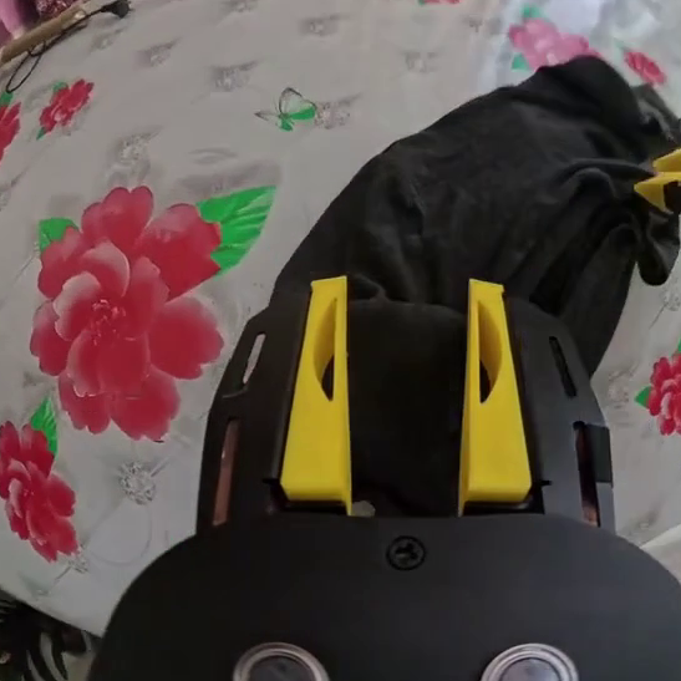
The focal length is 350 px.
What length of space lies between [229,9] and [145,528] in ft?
1.84

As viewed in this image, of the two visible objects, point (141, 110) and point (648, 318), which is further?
point (141, 110)

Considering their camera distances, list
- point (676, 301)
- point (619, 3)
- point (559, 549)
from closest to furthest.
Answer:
point (559, 549) < point (676, 301) < point (619, 3)

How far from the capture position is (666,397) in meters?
0.23

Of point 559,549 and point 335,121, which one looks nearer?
point 559,549

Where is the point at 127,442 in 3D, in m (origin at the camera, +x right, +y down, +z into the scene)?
(-0.176, 0.087, 0.259)

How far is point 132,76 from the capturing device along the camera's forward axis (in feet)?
0.98

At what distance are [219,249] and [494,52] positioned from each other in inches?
14.54

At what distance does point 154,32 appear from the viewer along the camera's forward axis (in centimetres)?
30.7

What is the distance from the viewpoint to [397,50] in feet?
0.94

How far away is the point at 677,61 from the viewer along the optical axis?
0.883 ft

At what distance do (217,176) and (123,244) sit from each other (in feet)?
0.34

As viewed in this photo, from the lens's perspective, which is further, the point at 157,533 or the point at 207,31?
the point at 207,31

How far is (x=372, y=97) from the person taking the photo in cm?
27.9

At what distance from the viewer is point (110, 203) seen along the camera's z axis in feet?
0.92

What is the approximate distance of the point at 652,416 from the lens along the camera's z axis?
23.1cm

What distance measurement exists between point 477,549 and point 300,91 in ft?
1.20

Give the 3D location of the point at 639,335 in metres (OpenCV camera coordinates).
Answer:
(0.267, 0.007, 0.241)

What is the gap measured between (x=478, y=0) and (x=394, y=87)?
0.24m

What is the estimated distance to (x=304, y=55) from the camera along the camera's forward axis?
290mm

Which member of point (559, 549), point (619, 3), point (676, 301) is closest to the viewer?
point (559, 549)

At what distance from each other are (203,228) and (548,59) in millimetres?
437

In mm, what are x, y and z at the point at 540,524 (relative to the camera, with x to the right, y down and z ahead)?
(33, 34, 50)
